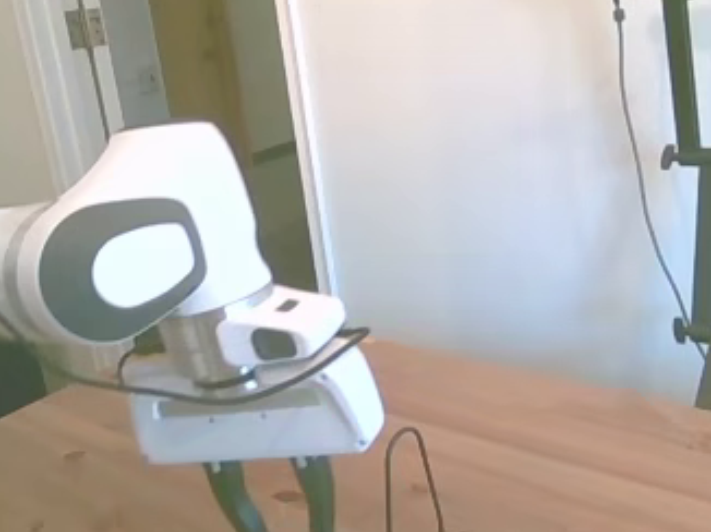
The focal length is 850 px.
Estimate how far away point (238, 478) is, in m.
0.657
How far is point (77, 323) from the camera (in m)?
0.507
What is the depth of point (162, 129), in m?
0.568
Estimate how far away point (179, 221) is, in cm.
54.4
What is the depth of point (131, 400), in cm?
65.9
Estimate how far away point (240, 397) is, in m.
0.623
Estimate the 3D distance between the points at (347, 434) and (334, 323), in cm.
7.7
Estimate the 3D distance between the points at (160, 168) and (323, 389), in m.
0.187
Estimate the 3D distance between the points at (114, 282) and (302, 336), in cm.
13.0
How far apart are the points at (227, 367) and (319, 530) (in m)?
0.151
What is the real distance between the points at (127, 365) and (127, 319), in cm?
16.7
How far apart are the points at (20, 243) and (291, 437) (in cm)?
23.1
